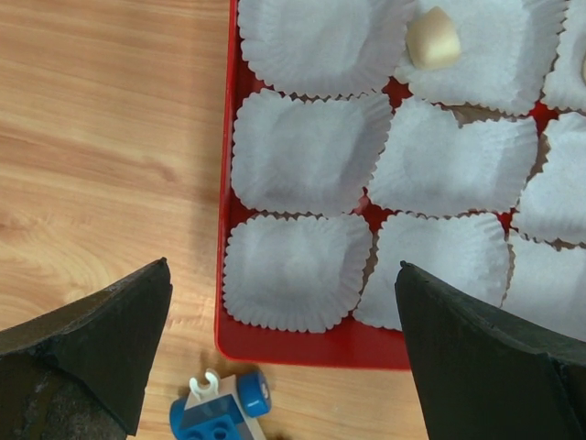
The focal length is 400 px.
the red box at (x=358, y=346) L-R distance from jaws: Right by 1.6 inches.
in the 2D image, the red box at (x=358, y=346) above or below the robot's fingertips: Below.
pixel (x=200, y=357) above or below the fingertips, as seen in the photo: Below.
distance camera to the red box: 8.6 inches.
